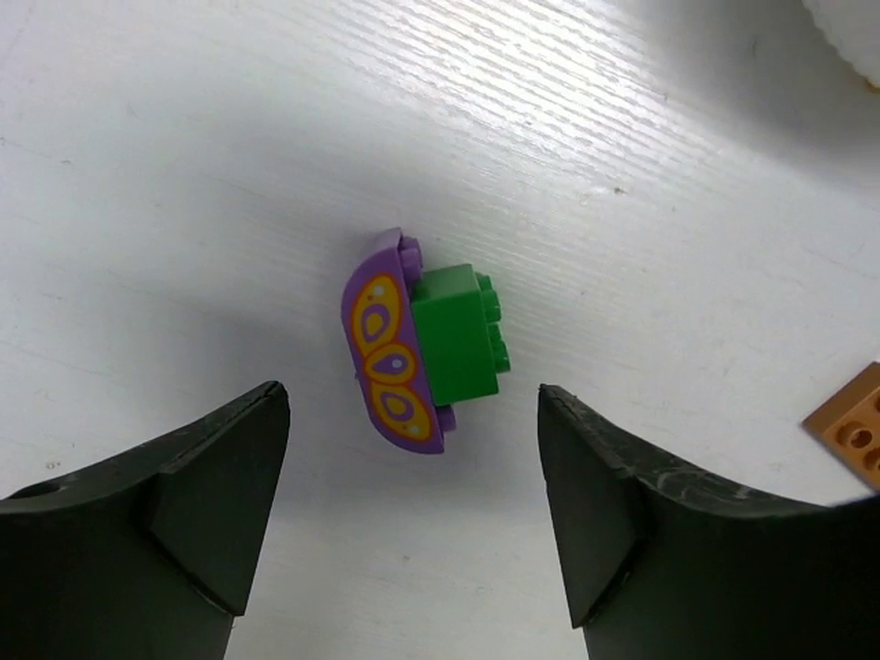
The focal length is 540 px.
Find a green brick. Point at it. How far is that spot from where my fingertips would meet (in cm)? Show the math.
Where the fingertips would meet: at (410, 396), depth ≈ 14.9 cm
Green brick: at (454, 303), depth ≈ 14.3 cm
Forward = object depth - fingertip depth = 14.3 - 14.9 = -0.6 cm
Right of the fingertips ≈ 1.2 cm
Down from the fingertips ≈ -2.5 cm
Distance = sqrt(forward^2 + right^2 + down^2) = sqrt((-0.6)^2 + 1.2^2 + (-2.5)^2) = 2.8 cm
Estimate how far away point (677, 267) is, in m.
0.17
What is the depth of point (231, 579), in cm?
11.0
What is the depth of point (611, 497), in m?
0.09
